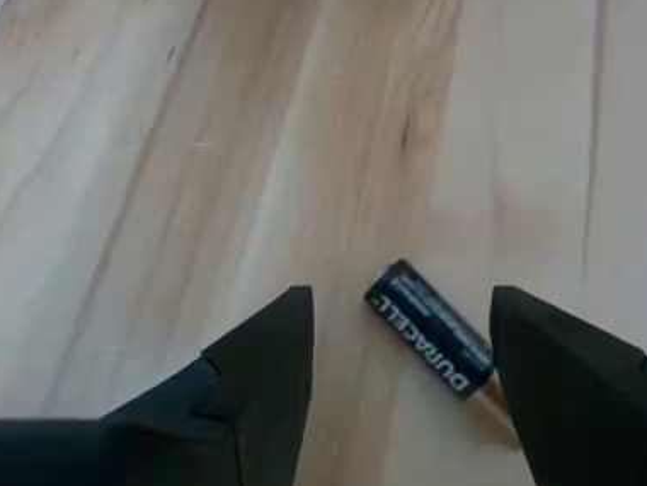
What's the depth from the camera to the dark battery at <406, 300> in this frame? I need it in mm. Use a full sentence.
From the viewpoint of this photo, the dark battery at <406, 300> is 126 mm away.
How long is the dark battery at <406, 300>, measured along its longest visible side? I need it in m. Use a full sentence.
From one end to the other, the dark battery at <406, 300> is roughly 0.033 m.
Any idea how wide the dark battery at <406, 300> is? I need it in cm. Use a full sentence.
The width across the dark battery at <406, 300> works out to 1.2 cm.
